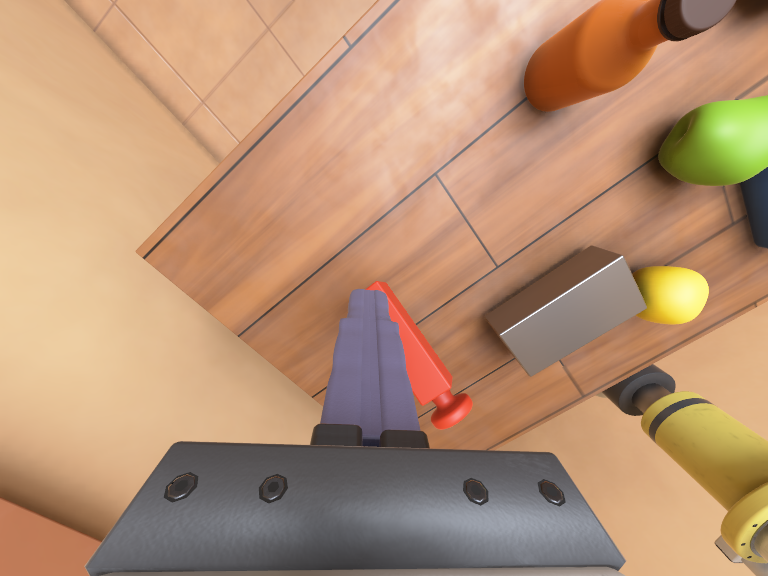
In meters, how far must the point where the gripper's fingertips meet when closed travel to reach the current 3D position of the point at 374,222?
0.131

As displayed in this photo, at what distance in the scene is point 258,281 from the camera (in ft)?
0.964

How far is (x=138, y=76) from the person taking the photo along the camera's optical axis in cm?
84.5

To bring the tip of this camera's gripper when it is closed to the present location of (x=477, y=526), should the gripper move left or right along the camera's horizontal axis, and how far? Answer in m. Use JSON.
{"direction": "right", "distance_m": 0.026}

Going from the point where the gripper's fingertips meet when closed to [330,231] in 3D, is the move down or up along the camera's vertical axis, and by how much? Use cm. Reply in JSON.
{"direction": "up", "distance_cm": 6.5}

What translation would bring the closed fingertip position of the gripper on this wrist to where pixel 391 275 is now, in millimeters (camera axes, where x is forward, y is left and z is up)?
(130, -18, 22)

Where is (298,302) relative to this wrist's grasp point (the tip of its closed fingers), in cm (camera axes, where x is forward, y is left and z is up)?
(13.8, 8.4, -0.7)

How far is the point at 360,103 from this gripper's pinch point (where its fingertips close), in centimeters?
18.1

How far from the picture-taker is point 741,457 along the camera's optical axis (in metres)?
0.385

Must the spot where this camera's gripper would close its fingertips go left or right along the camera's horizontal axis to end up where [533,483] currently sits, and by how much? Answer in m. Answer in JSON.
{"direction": "right", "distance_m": 0.039}

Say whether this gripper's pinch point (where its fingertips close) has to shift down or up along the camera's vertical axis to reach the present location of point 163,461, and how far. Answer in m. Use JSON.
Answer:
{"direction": "down", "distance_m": 0.023}

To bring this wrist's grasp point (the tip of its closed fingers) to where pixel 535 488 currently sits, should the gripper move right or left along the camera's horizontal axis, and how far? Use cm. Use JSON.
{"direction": "right", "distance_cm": 3.9}

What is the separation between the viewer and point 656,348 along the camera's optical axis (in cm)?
35.2

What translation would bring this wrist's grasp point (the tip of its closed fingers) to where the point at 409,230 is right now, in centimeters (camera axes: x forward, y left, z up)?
(11.3, -3.6, 6.7)

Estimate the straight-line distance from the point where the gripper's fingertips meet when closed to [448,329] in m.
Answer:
0.186

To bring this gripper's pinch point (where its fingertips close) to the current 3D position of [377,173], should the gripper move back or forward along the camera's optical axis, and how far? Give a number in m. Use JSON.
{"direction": "forward", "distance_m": 0.091}

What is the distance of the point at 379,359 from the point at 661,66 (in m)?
0.349

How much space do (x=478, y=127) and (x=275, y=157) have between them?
185 mm

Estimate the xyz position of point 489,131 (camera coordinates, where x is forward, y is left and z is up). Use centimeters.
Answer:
(25.0, -9.5, 14.1)

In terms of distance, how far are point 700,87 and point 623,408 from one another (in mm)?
568
